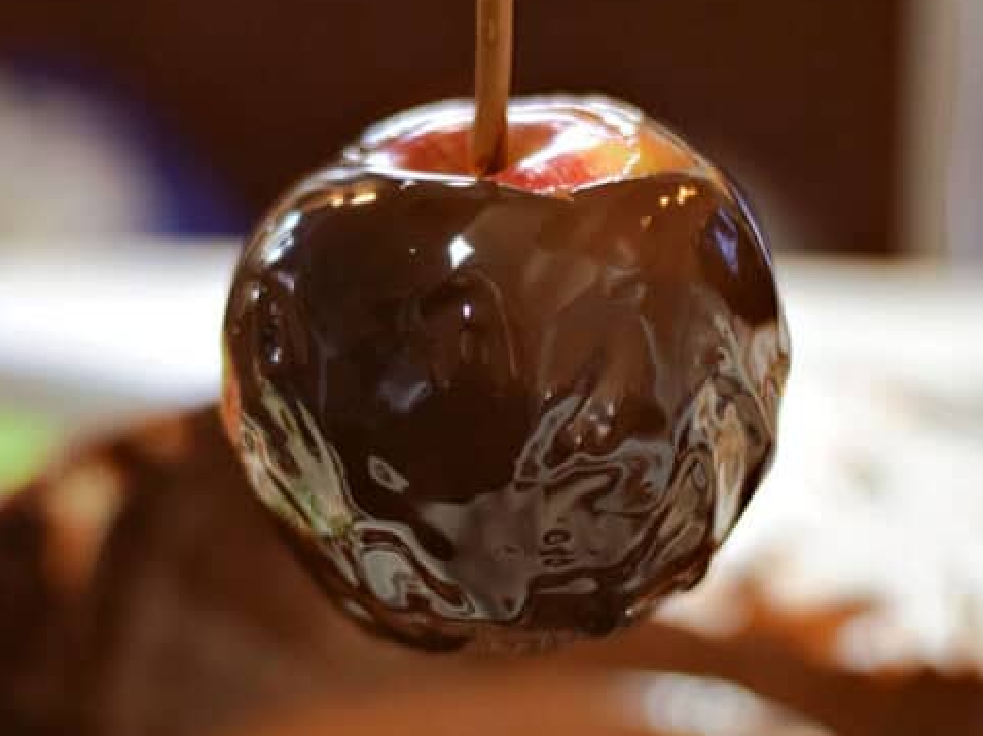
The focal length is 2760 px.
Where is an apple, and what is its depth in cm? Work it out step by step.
Location: (506, 373)
Edges: (260, 496), (766, 245)
Span in pixels = √((766 - 260)² + (496 - 245)²) = 565 px
Actual span ≈ 7.8 cm
Distance from the camera = focal length × actual span / span in pixels = 2760 × 7.8 / 565 = 38.1 cm
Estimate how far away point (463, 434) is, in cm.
37.5
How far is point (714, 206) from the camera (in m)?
0.386
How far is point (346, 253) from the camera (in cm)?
37.7
